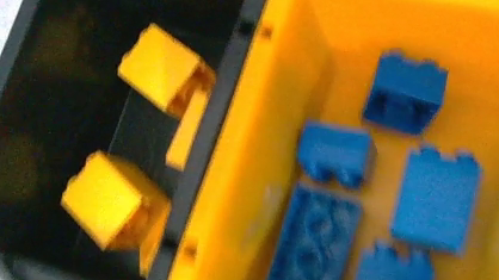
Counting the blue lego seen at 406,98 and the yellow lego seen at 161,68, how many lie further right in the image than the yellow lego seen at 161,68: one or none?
One.
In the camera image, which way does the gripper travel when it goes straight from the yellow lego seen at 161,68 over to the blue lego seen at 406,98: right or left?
Right.
